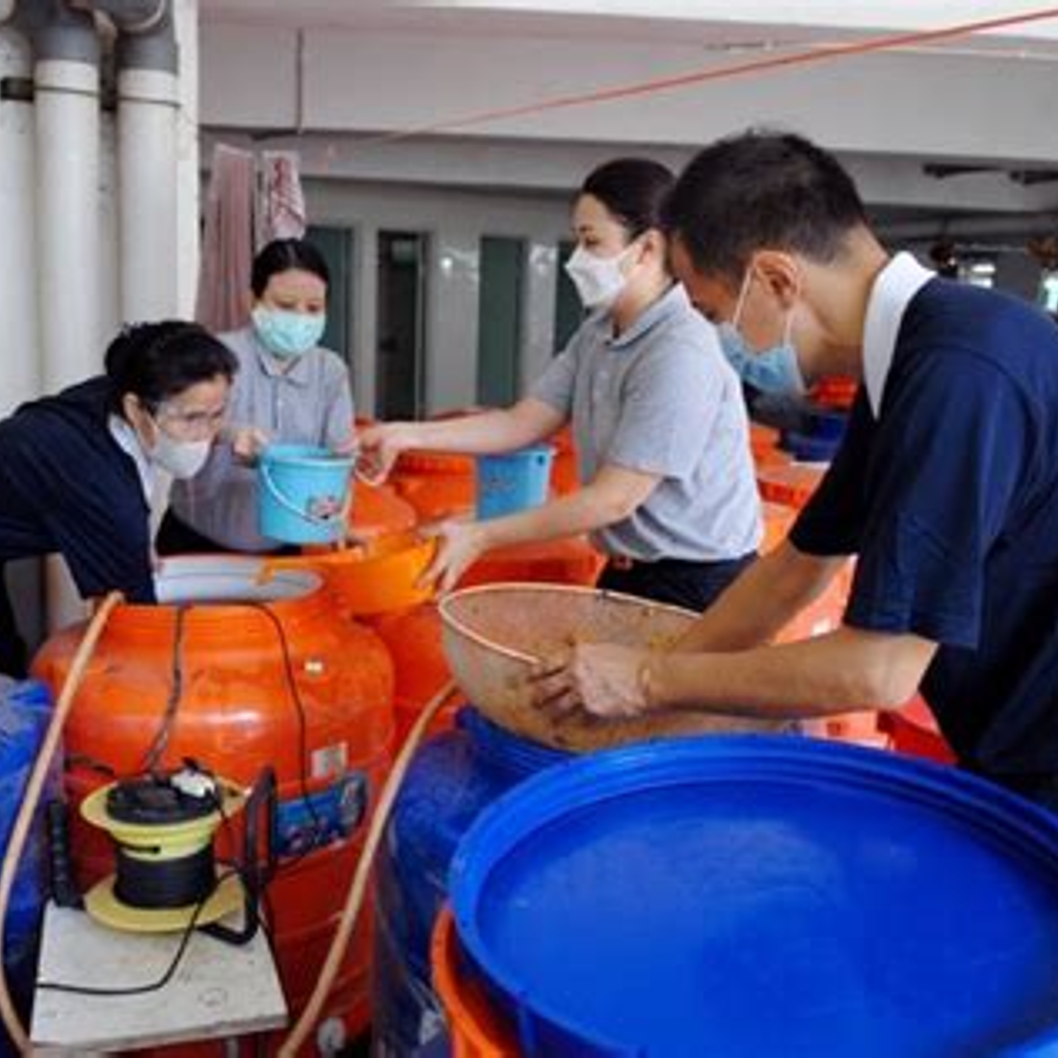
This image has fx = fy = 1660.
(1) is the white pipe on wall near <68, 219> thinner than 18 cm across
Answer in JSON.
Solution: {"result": true}
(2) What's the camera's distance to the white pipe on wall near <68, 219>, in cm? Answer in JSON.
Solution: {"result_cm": 321}
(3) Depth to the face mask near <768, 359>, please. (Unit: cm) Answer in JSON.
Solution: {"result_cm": 191}
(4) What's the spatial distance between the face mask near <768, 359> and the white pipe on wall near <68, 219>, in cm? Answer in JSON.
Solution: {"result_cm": 174}
